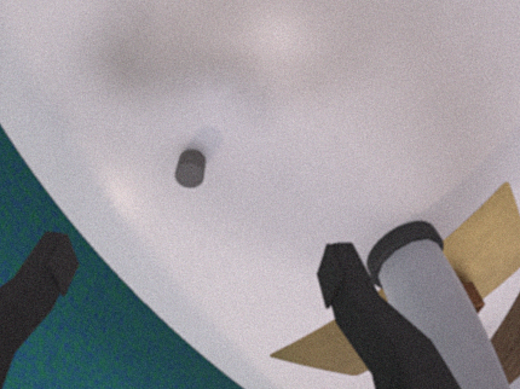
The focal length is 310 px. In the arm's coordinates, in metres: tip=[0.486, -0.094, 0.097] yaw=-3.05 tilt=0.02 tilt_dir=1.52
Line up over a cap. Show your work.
Cap: at (190, 168)
Where the gripper would land: (210, 124)
Offset right in the image ≈ -0.012 m
Offset up in the image ≈ -0.024 m
Image right, in the arm's axes = (cos(yaw), sin(yaw)) = (cos(-3.05), sin(-3.05)) = (-0.996, -0.091)
Image up, in the arm's axes = (-sin(yaw), cos(yaw)) = (0.091, -0.996)
Move = offset right * image right + offset up * image up = -0.012 * (-0.996, -0.091) + (-0.024) * (0.091, -0.996) = (0.010, 0.025) m
Target = tip + move = (0.486, -0.094) + (0.010, 0.025) = (0.496, -0.069) m
Distance to move = sqrt(0.010^2 + 0.025^2) = 0.027 m
Already lined up (within 0.02 m)? 0.027 >= 0.02, so no
